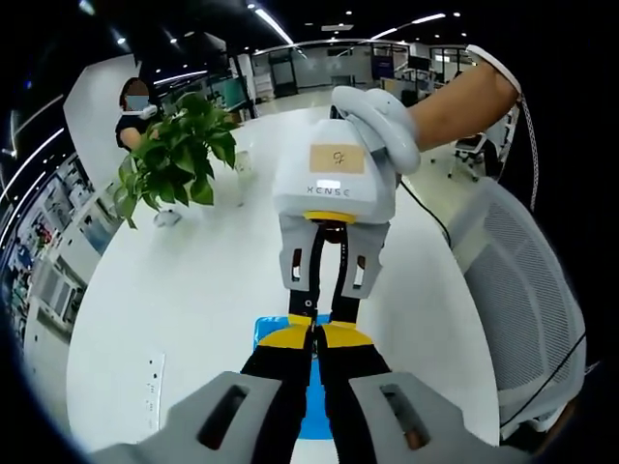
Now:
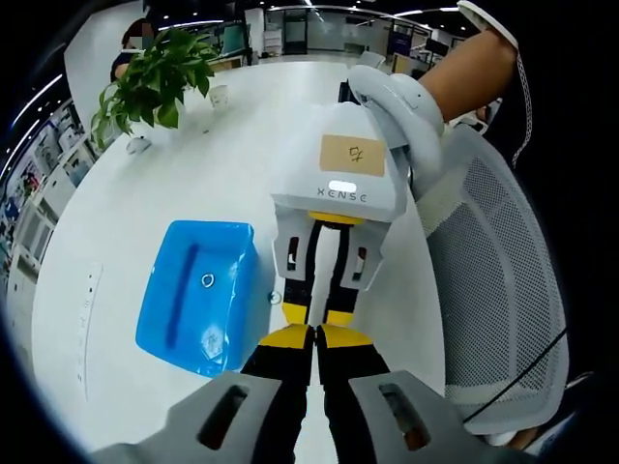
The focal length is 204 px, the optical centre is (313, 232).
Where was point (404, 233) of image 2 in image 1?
[449, 284]
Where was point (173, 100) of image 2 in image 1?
[205, 177]
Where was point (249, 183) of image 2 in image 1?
hidden
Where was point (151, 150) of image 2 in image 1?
[182, 224]
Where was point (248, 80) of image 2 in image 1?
[258, 137]
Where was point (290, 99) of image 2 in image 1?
hidden
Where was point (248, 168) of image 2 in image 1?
hidden
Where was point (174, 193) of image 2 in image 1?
[231, 277]
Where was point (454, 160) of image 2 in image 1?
[478, 210]
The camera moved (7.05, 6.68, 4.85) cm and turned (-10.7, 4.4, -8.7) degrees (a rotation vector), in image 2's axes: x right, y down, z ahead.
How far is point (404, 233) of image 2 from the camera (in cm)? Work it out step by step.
Match in image 1: (449, 284)
Lens distortion: too large to triangulate
Depth: about 28.2 cm
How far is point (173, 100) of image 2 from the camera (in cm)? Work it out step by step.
Match in image 1: (205, 177)
Lens distortion: too large to triangulate
Depth: about 31.8 cm
